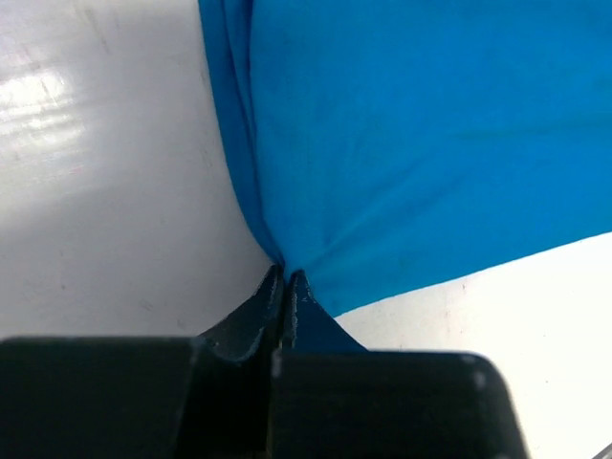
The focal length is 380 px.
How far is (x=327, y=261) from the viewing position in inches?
6.19

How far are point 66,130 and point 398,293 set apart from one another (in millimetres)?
152

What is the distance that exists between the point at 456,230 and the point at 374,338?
0.223 ft

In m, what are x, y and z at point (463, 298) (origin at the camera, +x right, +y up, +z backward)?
(0.089, -0.038, -0.209)

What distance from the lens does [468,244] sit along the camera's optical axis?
0.636ft

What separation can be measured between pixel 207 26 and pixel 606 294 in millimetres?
323

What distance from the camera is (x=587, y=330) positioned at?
0.285m

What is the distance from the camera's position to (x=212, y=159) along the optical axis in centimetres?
12.8

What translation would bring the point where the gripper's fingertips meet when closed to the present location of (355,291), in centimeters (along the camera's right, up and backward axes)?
(2.9, -0.9, -2.3)

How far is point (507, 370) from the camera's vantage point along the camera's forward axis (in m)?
0.255

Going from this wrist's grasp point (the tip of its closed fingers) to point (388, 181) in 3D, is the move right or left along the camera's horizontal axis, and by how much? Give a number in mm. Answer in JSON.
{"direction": "right", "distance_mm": 42}

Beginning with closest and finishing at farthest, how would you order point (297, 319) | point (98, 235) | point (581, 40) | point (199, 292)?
1. point (297, 319)
2. point (98, 235)
3. point (199, 292)
4. point (581, 40)

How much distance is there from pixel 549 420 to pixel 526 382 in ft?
0.238

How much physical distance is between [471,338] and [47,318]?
21.5 cm

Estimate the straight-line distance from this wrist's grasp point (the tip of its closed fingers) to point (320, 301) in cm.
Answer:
2.4

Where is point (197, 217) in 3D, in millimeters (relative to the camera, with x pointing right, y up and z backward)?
(-38, 5, -132)

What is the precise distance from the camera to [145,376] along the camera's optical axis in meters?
0.032

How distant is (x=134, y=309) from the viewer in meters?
0.133

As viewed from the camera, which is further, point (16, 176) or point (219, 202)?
point (219, 202)

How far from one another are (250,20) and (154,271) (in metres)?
0.090

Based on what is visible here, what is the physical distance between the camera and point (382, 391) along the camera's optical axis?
0.102 ft

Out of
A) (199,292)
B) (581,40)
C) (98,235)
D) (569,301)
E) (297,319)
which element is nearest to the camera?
(297,319)

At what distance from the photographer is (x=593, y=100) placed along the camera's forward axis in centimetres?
18.9

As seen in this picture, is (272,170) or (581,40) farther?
(581,40)

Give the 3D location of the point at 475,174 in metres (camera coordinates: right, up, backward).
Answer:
(0.082, 0.027, -0.178)

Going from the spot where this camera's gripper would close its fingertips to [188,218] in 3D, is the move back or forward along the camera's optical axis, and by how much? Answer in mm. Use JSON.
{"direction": "back", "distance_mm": 19}

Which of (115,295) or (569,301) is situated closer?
(115,295)
